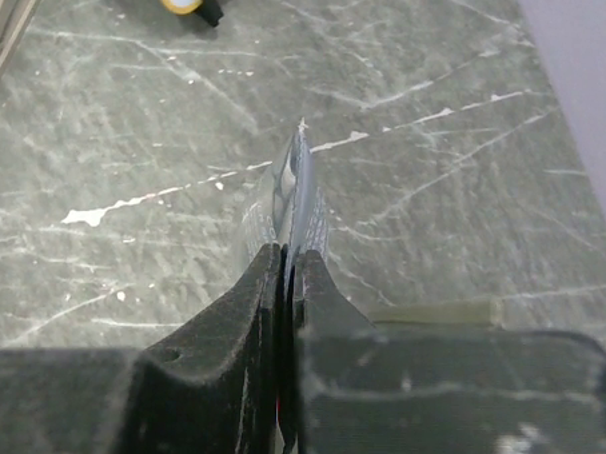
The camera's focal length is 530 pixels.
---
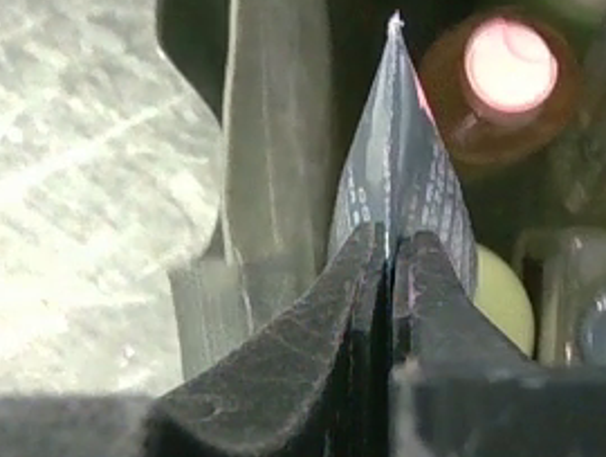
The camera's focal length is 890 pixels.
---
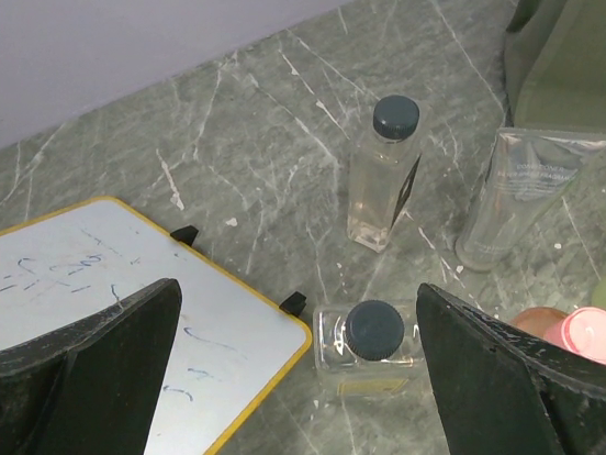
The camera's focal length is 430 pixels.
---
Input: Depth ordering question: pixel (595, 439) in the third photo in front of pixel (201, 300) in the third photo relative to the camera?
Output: yes
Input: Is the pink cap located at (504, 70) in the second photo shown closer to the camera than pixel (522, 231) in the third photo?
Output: yes
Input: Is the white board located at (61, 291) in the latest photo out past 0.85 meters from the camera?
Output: no
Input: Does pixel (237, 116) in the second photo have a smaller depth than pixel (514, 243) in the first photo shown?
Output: yes
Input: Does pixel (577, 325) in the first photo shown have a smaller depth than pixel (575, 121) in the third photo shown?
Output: no
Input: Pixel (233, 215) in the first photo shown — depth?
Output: 0.538 meters
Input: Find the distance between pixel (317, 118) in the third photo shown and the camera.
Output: 0.574 meters
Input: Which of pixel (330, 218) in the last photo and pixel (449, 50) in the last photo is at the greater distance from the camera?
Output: pixel (449, 50) in the last photo
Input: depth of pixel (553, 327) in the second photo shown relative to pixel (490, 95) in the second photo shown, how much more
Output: 0.047 meters
